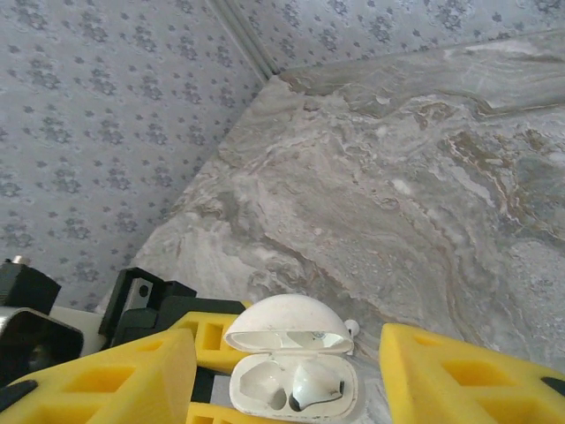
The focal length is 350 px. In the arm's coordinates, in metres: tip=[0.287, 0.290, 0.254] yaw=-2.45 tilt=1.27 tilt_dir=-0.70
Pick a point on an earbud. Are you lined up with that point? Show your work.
Earbud: at (316, 384)
Going straight down, the gripper lands at: (339, 378)
Offset right in the image ≈ -0.008 m
Offset up in the image ≈ -0.001 m
Image right, in the arm's axes = (cos(yaw), sin(yaw)) = (cos(-2.45), sin(-2.45)) = (-0.770, -0.638)
Image up, in the arm's axes = (-sin(yaw), cos(yaw)) = (0.638, -0.770)
Move = offset right · image right + offset up · image up = -0.008 · (-0.770, -0.638) + (-0.001) · (0.638, -0.770) = (0.006, 0.006) m
New position = tip + move = (0.287, 0.290) + (0.006, 0.006) = (0.293, 0.296) m
Length of the move = √(0.006² + 0.006²) = 0.008 m
Lined up (within 0.02 m)? 0.008 < 0.02, so yes
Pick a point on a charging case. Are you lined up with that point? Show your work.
Charging case: at (287, 330)
Going straight down, the gripper lands at: (339, 378)
Offset right in the image ≈ -0.009 m
Offset up in the image ≈ 0.013 m
Image right, in the arm's axes = (cos(yaw), sin(yaw)) = (cos(-2.45), sin(-2.45)) = (-0.770, -0.638)
Image up, in the arm's axes = (-sin(yaw), cos(yaw)) = (0.638, -0.770)
Move = offset right · image right + offset up · image up = -0.009 · (-0.770, -0.638) + 0.013 · (0.638, -0.770) = (0.015, -0.004) m
New position = tip + move = (0.287, 0.290) + (0.015, -0.004) = (0.302, 0.286) m
Length of the move = √(0.015² + (-0.004)²) = 0.016 m
Lined up (within 0.02 m)? 0.016 < 0.02, so yes
